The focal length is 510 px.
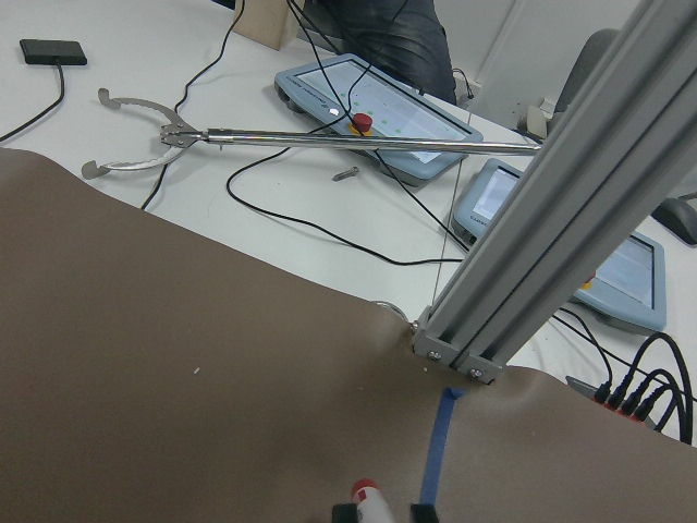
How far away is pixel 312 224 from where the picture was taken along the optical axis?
1.963ft

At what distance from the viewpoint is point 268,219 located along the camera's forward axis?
597 mm

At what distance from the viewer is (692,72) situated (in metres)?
0.221

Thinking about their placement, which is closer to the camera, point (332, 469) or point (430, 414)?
point (332, 469)

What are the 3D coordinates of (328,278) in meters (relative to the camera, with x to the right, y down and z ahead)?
(-0.022, 0.016, 0.561)

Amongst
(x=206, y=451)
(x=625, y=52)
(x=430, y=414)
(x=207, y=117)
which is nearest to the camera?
(x=625, y=52)

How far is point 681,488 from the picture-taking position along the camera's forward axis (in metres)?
0.369

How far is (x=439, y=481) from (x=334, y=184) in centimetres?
45.0

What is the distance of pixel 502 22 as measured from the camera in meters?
1.976

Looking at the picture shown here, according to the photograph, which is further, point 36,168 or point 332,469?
point 36,168

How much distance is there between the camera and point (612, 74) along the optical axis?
0.230 meters

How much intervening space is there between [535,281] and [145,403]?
242mm

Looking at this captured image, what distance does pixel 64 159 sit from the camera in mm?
561

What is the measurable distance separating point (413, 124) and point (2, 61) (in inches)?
22.72

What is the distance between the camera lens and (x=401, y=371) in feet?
1.188

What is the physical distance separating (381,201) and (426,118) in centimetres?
23.5

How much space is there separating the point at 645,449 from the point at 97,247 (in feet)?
1.421

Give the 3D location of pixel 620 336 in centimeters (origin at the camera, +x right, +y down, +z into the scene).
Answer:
(34.6, 9.2, 64.2)

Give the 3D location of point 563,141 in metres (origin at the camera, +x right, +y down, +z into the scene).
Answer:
(0.107, -0.061, 0.253)

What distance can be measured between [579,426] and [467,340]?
116 mm

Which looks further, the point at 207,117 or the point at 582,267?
the point at 207,117

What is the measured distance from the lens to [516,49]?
2018 millimetres

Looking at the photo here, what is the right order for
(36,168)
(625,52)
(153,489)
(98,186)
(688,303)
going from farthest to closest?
(688,303), (98,186), (36,168), (153,489), (625,52)
